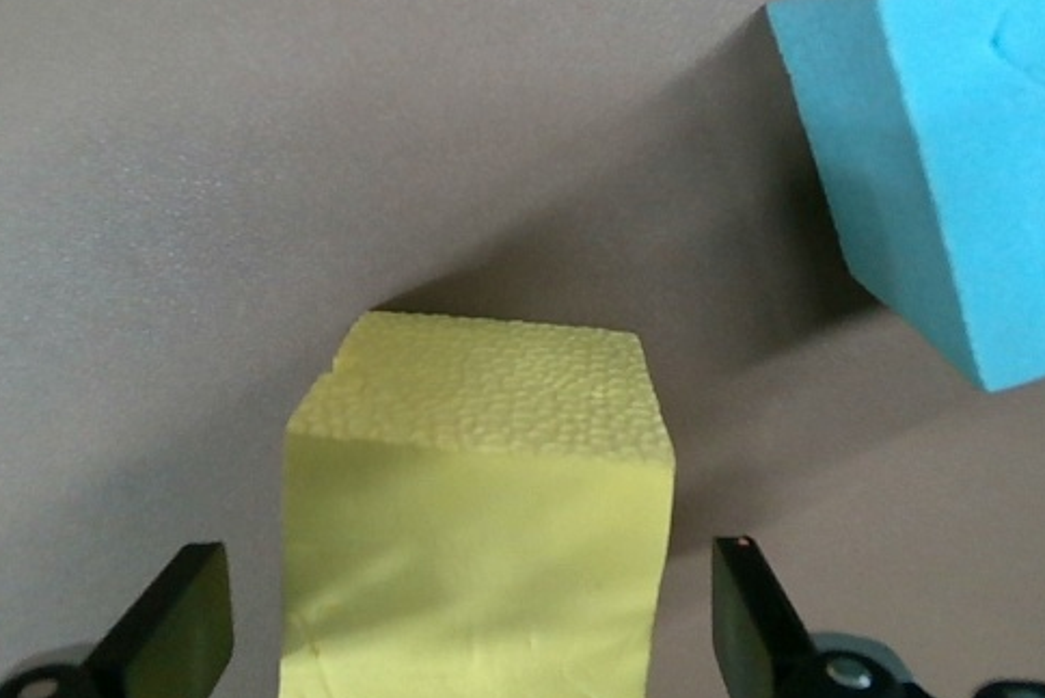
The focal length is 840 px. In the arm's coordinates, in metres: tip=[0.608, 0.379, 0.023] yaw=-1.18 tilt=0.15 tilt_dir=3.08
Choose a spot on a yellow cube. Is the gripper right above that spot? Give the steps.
Yellow cube: pixel (476, 558)
Going straight down, the gripper lands at: (472, 552)
Offset right in the image ~ 0.006 m
Offset up in the image ~ 0.021 m
Image right, in the arm's axes = (cos(yaw), sin(yaw)) = (cos(-1.18), sin(-1.18)) = (0.381, -0.925)
Image up, in the arm's axes = (-sin(yaw), cos(yaw)) = (0.925, 0.381)
Move = offset right * image right + offset up * image up = 0.006 * (0.381, -0.925) + 0.021 * (0.925, 0.381) = (0.022, 0.002) m
New position = tip + move = (0.608, 0.379) + (0.022, 0.002) = (0.630, 0.381) m
Length of the move = sqrt(0.022**2 + 0.002**2) = 0.022 m
Lined up (within 0.02 m)? 0.022 >= 0.02, so no
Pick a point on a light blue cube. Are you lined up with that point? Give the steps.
Light blue cube: pixel (1020, 137)
Going straight down, the gripper lands at: (472, 552)
Offset right in the image ~ 0.078 m
Offset up in the image ~ 0.085 m
Image right, in the arm's axes = (cos(yaw), sin(yaw)) = (cos(-1.18), sin(-1.18)) = (0.381, -0.925)
Image up, in the arm's axes = (-sin(yaw), cos(yaw)) = (0.925, 0.381)
Move = offset right * image right + offset up * image up = 0.078 * (0.381, -0.925) + 0.085 * (0.925, 0.381) = (0.108, -0.040) m
New position = tip + move = (0.608, 0.379) + (0.108, -0.040) = (0.716, 0.339) m
Length of the move = sqrt(0.108**2 + (-0.040)**2) = 0.115 m
Lined up (within 0.02 m)? 0.115 >= 0.02, so no
